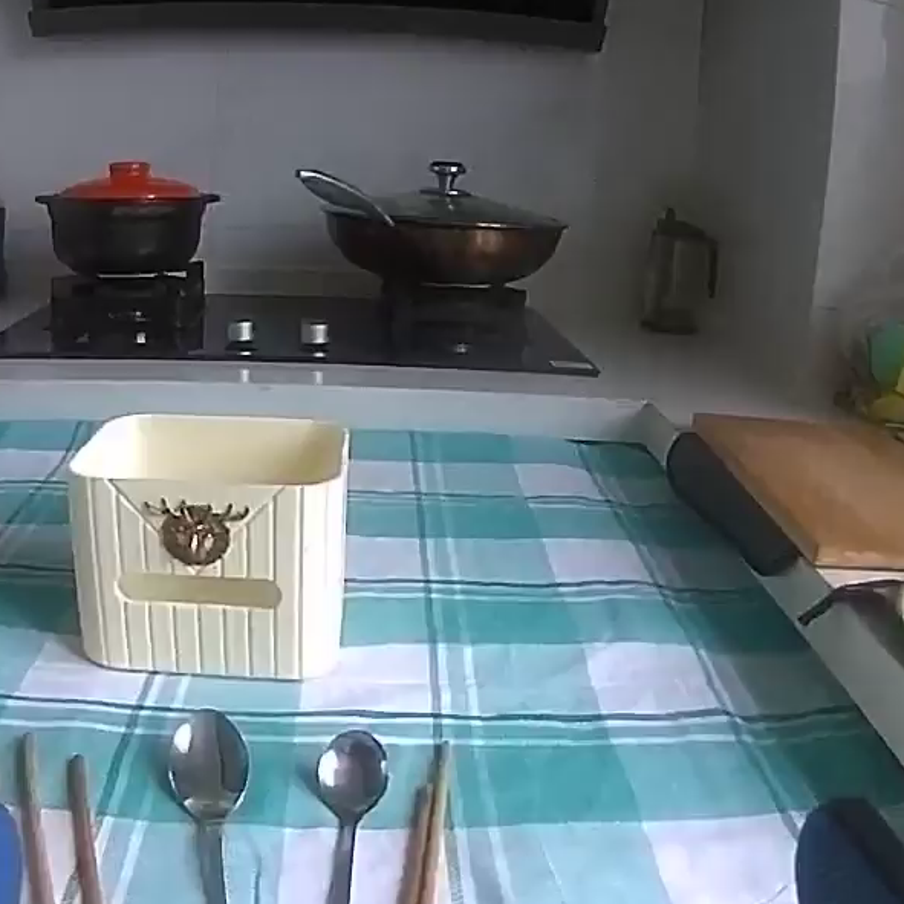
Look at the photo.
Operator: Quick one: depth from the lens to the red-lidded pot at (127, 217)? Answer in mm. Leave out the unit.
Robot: 1123
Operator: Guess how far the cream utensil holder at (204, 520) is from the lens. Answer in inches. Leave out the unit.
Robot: 20.4
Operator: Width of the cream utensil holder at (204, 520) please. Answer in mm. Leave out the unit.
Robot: 158
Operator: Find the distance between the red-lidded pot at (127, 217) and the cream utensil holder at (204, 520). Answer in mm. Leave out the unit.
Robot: 757
